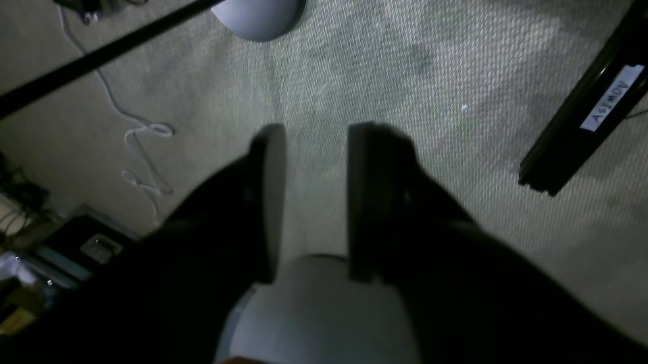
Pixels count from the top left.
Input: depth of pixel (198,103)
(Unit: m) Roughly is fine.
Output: Roughly 1.04 m.
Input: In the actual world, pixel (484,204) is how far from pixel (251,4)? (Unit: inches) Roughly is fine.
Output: Roughly 25 in.
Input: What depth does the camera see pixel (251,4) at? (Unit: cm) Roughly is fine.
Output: Roughly 73 cm.
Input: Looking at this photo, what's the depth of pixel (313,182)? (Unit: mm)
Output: Roughly 1012 mm.
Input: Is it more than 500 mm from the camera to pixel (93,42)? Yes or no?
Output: Yes.
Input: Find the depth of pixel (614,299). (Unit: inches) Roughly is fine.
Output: Roughly 31 in.
